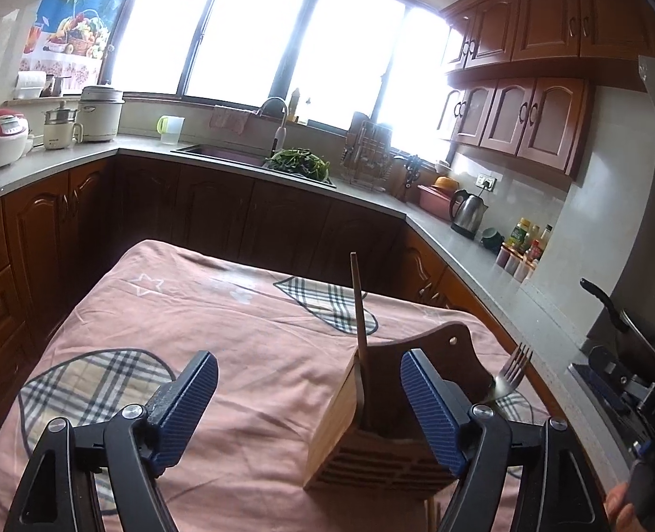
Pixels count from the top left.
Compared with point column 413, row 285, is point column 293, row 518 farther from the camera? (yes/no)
no

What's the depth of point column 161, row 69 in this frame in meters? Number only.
1.45

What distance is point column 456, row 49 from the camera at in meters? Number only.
1.28

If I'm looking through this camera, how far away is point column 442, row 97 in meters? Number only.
1.62

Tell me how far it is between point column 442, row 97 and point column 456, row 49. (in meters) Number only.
0.38

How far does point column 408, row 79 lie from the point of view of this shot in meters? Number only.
1.72

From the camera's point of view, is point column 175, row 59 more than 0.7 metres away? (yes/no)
yes

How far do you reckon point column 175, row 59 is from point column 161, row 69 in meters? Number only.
0.12

